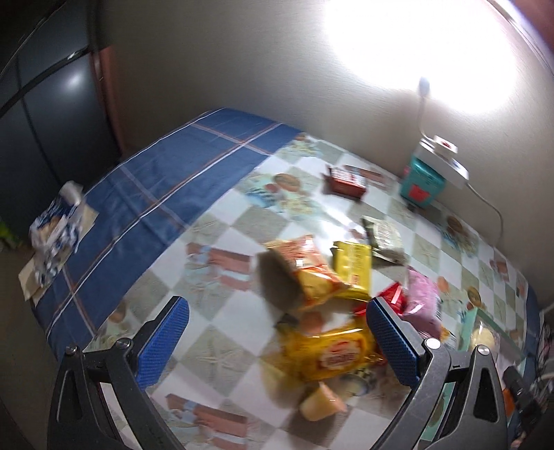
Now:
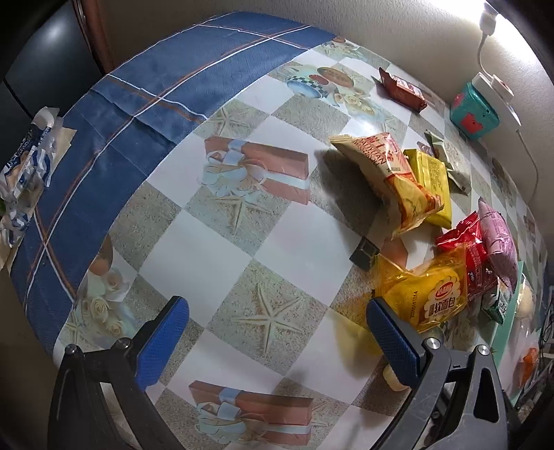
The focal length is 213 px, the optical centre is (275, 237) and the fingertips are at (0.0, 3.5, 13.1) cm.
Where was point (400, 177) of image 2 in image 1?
[307, 270]
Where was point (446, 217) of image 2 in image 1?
[362, 291]
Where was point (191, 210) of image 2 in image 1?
[176, 291]
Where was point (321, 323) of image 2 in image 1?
[252, 366]
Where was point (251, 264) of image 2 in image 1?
[209, 326]
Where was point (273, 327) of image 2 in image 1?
[220, 365]
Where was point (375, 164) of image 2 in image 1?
[287, 263]
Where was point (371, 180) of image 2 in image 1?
[288, 273]
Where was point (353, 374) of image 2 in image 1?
[276, 404]
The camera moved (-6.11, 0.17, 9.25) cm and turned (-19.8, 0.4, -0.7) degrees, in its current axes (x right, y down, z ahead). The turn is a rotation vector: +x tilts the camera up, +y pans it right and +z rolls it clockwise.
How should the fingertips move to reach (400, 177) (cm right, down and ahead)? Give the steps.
Match in image 1: (307, 270)
Lens distortion: too large to triangulate
Estimated depth ~ 13.5 cm
Right of the camera ~ 9.3 cm
Down from the camera ~ -4.6 cm
Offset = (right, down, depth) - fingertips = (9.3, -4.6, 13.5) - (0.0, 3.5, 13.1) = (9.3, -8.1, 0.4) cm
Is that point where the fingertips would close? no
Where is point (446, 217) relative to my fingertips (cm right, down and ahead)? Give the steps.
Match in image 1: (362, 291)
Lens distortion: too large to triangulate
Estimated depth ~ 15.8 cm
Right of the camera ~ 16.6 cm
Down from the camera ~ -2.0 cm
Offset = (right, down, depth) - fingertips = (16.6, -2.0, 15.8) - (0.0, 3.5, 13.1) = (16.6, -5.5, 2.7) cm
Is that point where the fingertips would close? no
